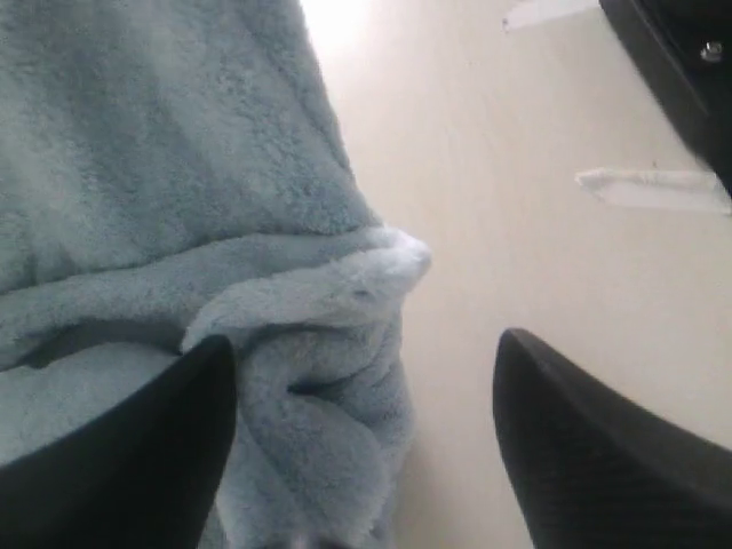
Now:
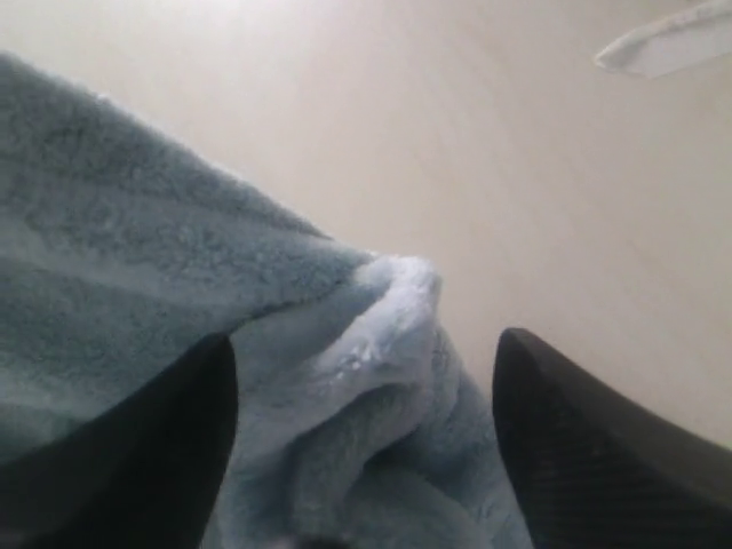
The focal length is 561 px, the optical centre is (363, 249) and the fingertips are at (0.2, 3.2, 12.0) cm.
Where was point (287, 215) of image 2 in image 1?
[344, 156]
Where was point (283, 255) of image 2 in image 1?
[331, 179]
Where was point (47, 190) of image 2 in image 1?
[229, 21]
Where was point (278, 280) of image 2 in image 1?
[316, 197]
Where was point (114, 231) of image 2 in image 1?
[248, 81]
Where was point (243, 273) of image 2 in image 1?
[299, 174]
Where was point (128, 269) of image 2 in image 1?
[233, 116]
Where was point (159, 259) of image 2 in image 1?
[258, 123]
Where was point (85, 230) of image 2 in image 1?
[231, 66]
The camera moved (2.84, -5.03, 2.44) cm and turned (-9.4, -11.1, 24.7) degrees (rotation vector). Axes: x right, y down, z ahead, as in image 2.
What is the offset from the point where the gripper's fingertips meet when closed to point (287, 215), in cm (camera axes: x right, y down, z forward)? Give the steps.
Match in image 1: (344, 156)
Lens distortion: small
Corrected for the turn = (344, 156) rotated by (9.4, 11.1, -24.7) degrees = (392, 54)
Shift in y = 54 - 215 = -161 px
Pixels from centre = 54 - 249 = -195 px
Depth = (focal length * move down - pixels from centre * move ahead) / shift = (561 * (-5.03) - (-195) * 2.44) / (-161) = (-2821.83 - (-475.8)) / (-161) = -2346.03 / (-161) = 14.6 cm
Right of the camera = (x - centre x) * depth / focal length = (287 - 363) * 14.6 / 561 = -2.0 cm
Down from the camera = (y - centre y) * depth / focal length = (215 - 249) * 14.6 / 561 = -0.9 cm
From the fingertips = (right, down, depth) - fingertips = (-2.0, -0.9, 14.6) - (0.2, 3.2, 12.0) = (-2.2, -4.1, 2.6) cm
Between the fingers? no
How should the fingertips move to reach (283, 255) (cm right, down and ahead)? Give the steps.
Match in image 1: (331, 179)
Lens distortion: small
Corrected for the turn = (331, 179) rotated by (9.4, 11.1, -24.7) degrees = (390, 82)
Shift in y = 82 - 255 = -173 px
Pixels from centre = 82 - 249 = -167 px
Depth = (focal length * move down - pixels from centre * move ahead) / shift = (561 * (-5.03) - (-167) * 2.44) / (-173) = (-2821.83 - (-407.48)) / (-173) = -2414.35 / (-173) = 14.0 cm
Right of the camera = (x - centre x) * depth / focal length = (283 - 363) * 14.0 / 561 = -2.0 cm
Down from the camera = (y - centre y) * depth / focal length = (255 - 249) * 14.0 / 561 = 0.1 cm
From the fingertips = (right, down, depth) - fingertips = (-2.0, 0.1, 14.0) - (0.2, 3.2, 12.0) = (-2.2, -3.1, 2.0) cm
Between the fingers? no
